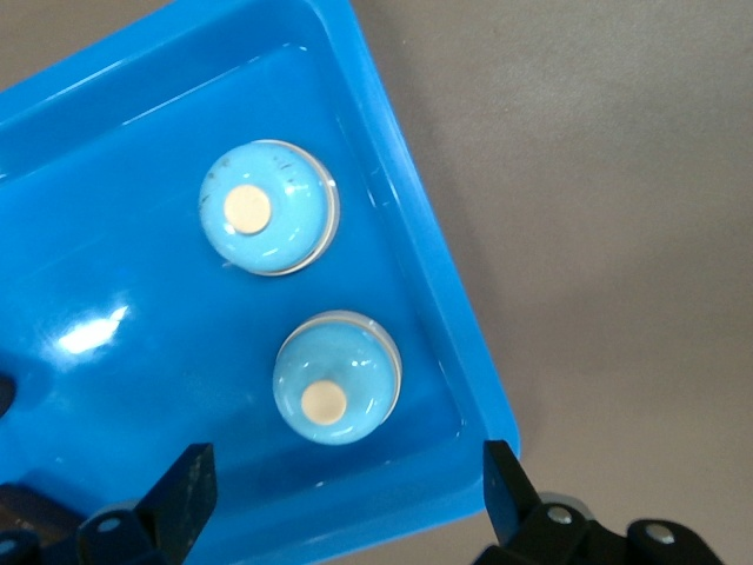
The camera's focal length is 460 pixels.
### Relative to the gripper, where exactly is the tray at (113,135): left/right, above/below, ahead/behind? (Unit: mm)
126 mm to the left, 127 mm up and 86 mm forward

